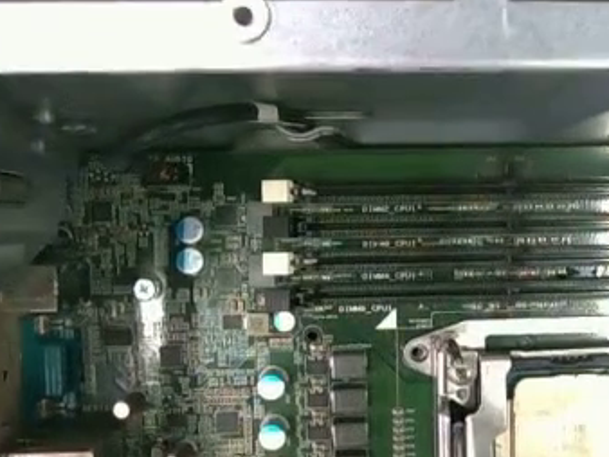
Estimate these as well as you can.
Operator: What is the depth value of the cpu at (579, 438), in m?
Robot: Approximately 0.210 m
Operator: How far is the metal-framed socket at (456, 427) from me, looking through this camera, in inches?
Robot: Approximately 8.5 in
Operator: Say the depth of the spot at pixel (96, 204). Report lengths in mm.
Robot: Approximately 225 mm
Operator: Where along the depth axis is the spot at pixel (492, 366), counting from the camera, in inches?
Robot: Approximately 8.4 in
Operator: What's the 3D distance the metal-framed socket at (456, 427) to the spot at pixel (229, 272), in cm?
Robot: Approximately 8.5 cm
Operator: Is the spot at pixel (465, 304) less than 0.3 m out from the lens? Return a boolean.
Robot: True
